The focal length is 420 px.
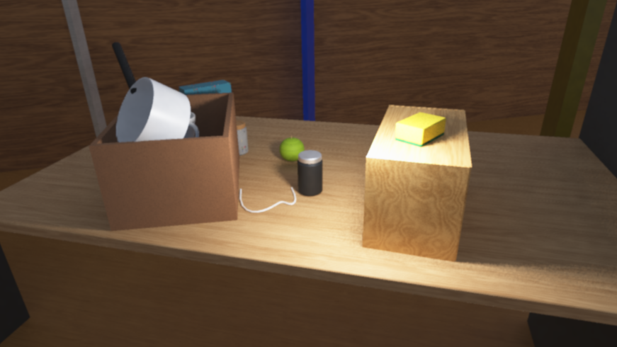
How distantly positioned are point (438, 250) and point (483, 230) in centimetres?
17.6

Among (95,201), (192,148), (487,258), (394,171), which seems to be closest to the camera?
(394,171)

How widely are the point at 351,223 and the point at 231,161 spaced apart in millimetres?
324

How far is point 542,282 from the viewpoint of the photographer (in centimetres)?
80.8

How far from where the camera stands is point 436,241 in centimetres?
86.2

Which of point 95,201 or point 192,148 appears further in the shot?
point 95,201

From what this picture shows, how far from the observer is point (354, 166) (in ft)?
4.299

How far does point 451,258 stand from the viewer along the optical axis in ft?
2.849

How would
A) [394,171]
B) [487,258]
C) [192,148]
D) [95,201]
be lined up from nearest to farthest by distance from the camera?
[394,171], [487,258], [192,148], [95,201]

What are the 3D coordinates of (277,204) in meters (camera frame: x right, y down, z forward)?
(-0.082, 0.081, 1.096)

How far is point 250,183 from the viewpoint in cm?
121.6

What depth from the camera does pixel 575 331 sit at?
137.8 centimetres

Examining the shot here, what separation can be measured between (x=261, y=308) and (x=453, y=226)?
4.505 feet

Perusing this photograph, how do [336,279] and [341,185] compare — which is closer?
[336,279]

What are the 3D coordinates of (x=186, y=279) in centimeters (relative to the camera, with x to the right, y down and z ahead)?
(-64.1, 55.7, 218.7)

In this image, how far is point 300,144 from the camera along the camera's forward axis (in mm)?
1320

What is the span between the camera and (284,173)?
4.175 feet

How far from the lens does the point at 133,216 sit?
3.249 ft

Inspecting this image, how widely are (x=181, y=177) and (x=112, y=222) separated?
0.675 feet

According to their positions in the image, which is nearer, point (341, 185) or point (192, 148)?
point (192, 148)

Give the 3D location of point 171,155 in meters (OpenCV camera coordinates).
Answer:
(-0.309, -0.041, 0.938)

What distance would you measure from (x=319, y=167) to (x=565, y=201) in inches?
25.64

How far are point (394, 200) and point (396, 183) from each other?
4.1 centimetres
